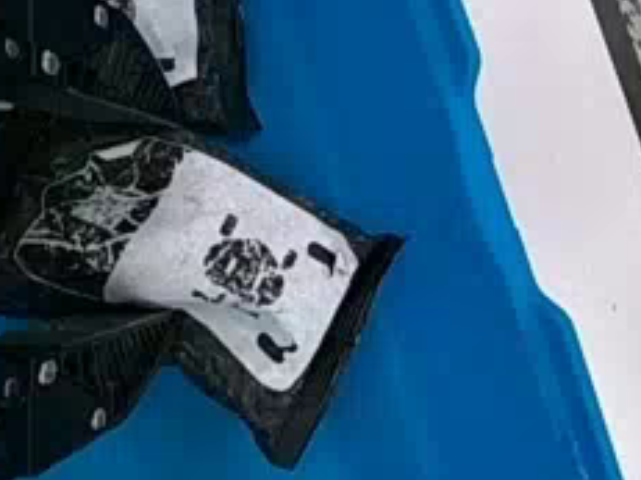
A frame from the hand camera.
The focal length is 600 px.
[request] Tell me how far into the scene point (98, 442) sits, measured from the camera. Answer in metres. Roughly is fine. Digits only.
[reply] 0.20
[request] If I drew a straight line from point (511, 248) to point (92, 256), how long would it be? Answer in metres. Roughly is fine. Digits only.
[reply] 0.13
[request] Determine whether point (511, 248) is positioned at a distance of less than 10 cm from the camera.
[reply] No
